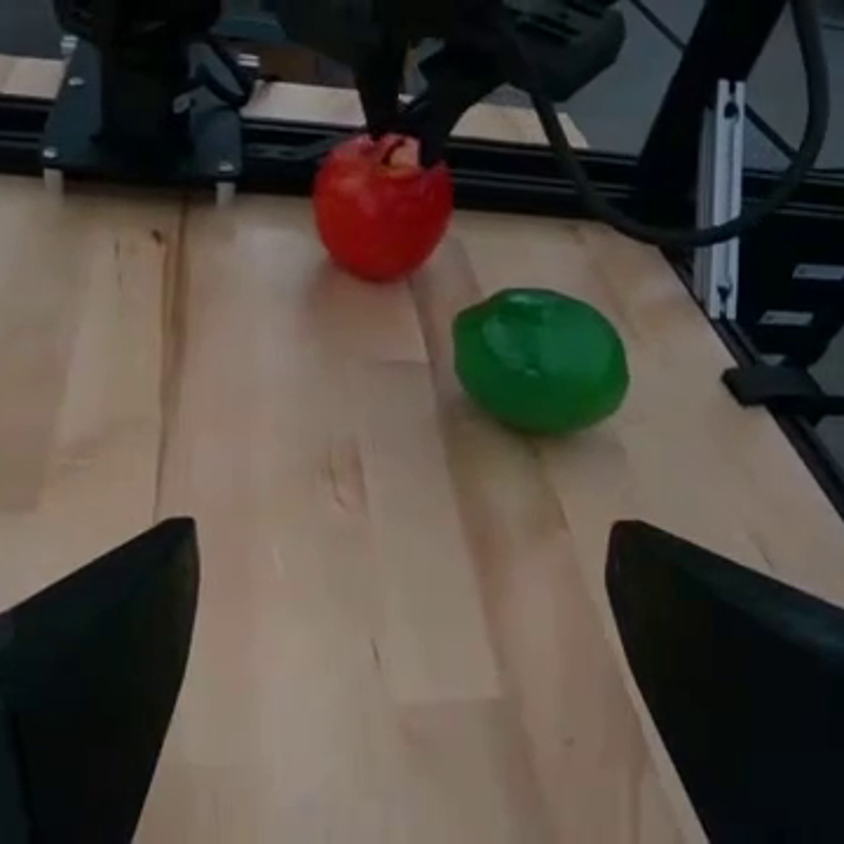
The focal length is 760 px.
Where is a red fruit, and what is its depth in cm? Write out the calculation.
Position in the image: (380, 200)
Edge pixels: (382, 139), (382, 280)
Size in pixels = 280 - 139 = 141 px
True size ≈ 7.7 cm
Distance from the camera = focal length * true size / size in pixels = 760 * 7.7 / 141 = 41.5 cm
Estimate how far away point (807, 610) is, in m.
0.08
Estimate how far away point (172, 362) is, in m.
0.38
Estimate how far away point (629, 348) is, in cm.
45.2
